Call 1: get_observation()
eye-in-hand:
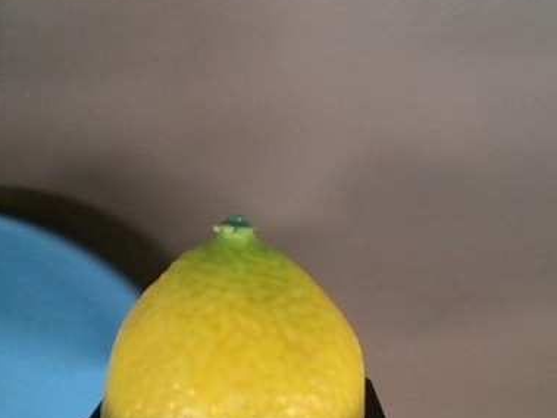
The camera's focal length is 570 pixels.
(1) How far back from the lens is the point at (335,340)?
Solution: About 119 mm
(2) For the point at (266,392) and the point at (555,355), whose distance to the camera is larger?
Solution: The point at (555,355)
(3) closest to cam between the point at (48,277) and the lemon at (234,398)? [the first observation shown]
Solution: The lemon at (234,398)
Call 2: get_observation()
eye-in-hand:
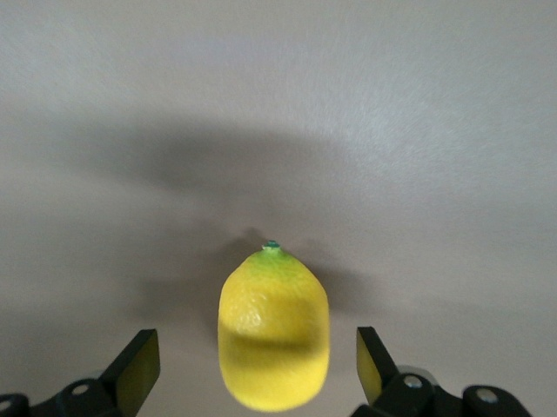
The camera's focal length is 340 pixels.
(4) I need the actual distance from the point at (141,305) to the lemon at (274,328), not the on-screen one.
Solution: About 102 mm
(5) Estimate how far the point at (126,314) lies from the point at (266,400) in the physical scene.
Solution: About 106 mm
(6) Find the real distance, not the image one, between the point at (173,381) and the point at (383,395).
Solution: About 162 mm
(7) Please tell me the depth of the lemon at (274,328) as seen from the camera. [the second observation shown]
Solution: About 144 mm
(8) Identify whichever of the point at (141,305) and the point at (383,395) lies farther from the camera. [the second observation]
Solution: The point at (141,305)
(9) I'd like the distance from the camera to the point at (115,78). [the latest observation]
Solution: About 176 mm
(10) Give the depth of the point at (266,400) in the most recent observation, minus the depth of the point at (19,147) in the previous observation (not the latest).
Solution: -70 mm
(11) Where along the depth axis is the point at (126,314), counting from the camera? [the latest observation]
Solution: About 205 mm
